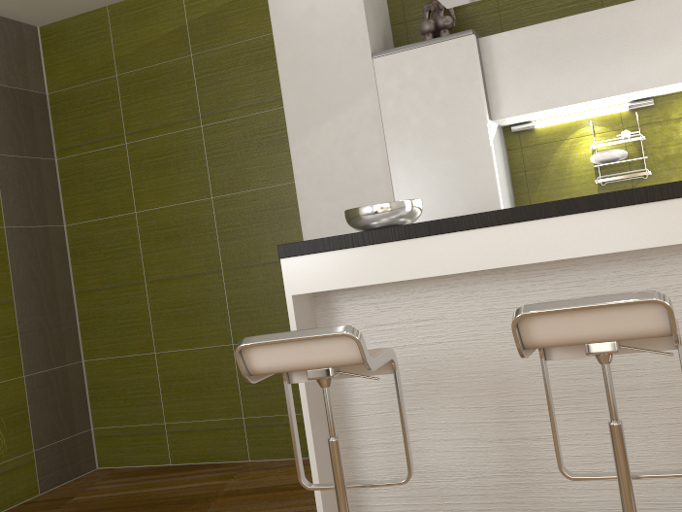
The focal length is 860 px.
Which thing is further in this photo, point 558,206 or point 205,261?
point 205,261

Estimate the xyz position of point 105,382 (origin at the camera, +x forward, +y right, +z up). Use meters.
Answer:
(5.17, -1.43, -0.76)

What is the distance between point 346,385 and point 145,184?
2.19m

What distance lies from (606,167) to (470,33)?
1.01 m

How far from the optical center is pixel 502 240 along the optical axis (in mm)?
2962

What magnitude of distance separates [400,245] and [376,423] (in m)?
0.74

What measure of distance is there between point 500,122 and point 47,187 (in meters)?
2.68

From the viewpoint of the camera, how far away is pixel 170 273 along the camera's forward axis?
4970 millimetres

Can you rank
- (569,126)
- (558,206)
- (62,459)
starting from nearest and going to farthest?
(558,206) < (569,126) < (62,459)

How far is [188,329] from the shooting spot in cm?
495

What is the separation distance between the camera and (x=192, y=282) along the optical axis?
16.2ft

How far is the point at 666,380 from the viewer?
300 cm

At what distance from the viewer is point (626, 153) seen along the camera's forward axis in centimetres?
443

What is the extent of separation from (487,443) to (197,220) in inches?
91.7

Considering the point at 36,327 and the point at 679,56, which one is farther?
the point at 36,327

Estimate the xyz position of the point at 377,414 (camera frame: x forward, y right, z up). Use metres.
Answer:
(3.36, 0.14, -0.61)

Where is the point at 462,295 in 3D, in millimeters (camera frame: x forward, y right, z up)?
(3226, 447, -146)

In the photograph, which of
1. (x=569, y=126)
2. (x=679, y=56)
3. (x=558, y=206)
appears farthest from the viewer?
(x=569, y=126)

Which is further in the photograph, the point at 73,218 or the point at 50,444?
the point at 73,218

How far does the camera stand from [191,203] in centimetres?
490

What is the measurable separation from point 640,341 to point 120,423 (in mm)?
3445

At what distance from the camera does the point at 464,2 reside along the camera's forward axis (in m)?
3.44

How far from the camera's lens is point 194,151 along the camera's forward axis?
16.0 feet
